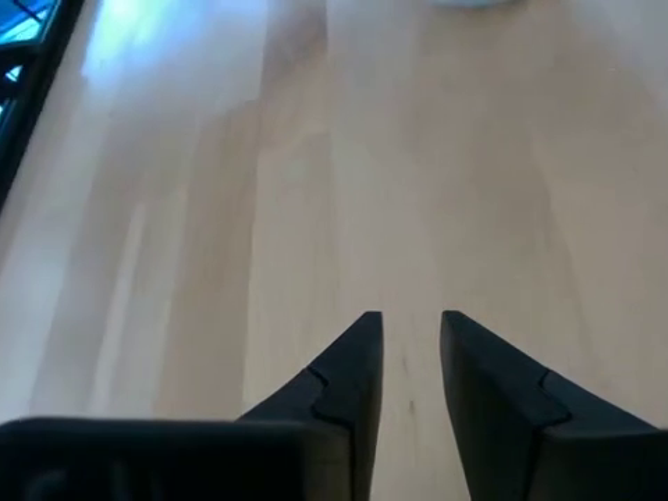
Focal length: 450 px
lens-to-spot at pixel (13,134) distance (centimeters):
40.9
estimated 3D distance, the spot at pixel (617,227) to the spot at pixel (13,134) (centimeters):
46.9
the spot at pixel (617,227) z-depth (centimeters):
15.9
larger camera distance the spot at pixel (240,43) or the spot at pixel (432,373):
spot at pixel (240,43)
